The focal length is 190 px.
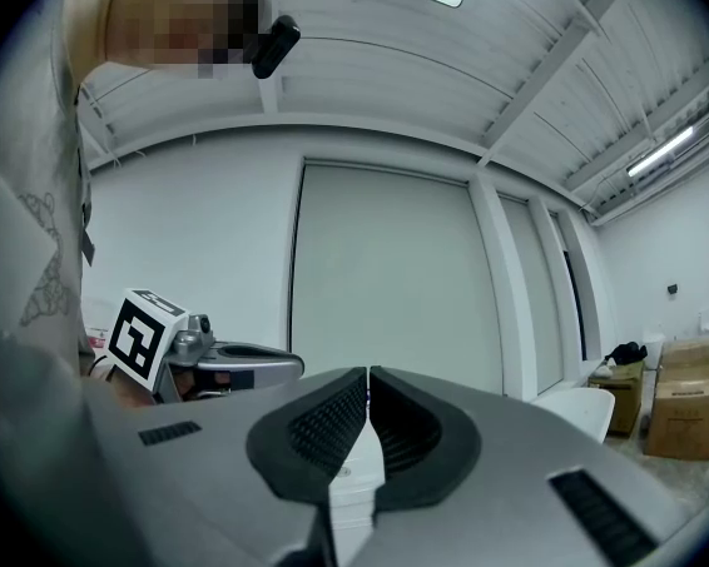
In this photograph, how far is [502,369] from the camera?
1198 millimetres

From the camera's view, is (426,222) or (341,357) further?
(426,222)

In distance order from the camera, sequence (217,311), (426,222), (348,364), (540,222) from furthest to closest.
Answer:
1. (540,222)
2. (426,222)
3. (348,364)
4. (217,311)

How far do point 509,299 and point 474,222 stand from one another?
750mm

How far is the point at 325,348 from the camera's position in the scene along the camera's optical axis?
1.031 metres

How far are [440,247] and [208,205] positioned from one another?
1.625 metres

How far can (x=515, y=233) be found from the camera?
154.0 cm

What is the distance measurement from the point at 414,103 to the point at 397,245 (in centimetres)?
120.6

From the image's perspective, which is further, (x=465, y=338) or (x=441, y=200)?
(x=441, y=200)

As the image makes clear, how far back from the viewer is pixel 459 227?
1.421m

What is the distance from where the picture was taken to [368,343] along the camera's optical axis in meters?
1.079

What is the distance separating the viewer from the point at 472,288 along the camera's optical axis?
51.27 inches

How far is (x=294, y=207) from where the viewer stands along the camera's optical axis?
1144 millimetres

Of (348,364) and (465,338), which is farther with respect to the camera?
(465,338)

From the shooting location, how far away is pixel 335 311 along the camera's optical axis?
3.585 feet

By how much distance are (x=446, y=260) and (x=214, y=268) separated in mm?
1505

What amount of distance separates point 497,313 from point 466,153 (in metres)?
1.548

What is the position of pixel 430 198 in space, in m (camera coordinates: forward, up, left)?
(1.438, 0.722, -0.638)

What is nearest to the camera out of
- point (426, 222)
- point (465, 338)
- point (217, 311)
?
point (217, 311)

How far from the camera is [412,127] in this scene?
1157mm

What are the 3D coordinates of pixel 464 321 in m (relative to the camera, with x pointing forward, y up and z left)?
(1.225, -0.277, -0.783)

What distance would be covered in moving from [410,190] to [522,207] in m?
1.590

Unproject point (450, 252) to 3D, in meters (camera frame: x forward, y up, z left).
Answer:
(1.337, 0.238, -0.736)
